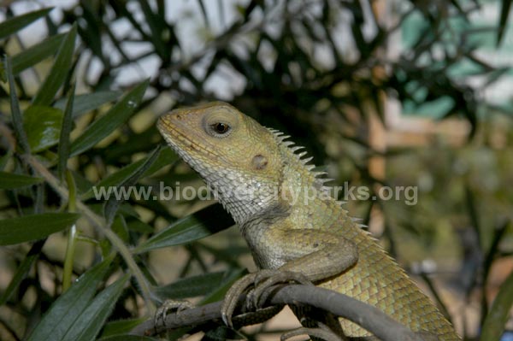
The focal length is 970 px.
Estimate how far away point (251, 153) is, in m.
0.230
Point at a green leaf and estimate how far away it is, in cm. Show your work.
Pixel: (190, 228)
Opposite edges: (134, 250), (229, 214)
Size in pixels = sqrt((229 - 134)**2 + (250 - 214)**2) = 102 px
Real size ~ 2.2 cm
Depth = focal length * real size / size in pixels = 970 * 2.2 / 102 = 20.9 cm
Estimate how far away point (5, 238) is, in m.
0.186
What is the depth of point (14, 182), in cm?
19.9
